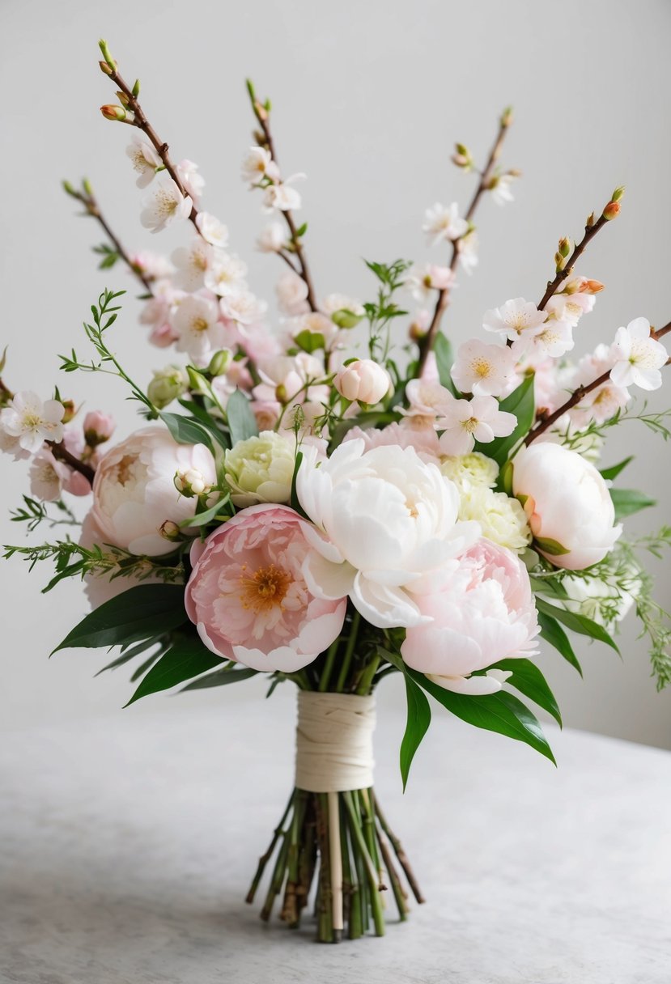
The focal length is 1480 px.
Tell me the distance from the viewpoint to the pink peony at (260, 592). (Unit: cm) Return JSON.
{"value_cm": 90.8}
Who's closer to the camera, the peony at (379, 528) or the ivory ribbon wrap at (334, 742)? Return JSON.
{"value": "peony"}
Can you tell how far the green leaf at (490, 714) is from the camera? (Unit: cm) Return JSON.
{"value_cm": 91.9}
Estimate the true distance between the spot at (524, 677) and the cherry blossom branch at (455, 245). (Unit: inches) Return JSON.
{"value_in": 16.0}
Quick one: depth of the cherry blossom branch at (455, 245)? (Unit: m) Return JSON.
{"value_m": 1.192}
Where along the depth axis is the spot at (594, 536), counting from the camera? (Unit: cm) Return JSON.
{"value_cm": 94.8}
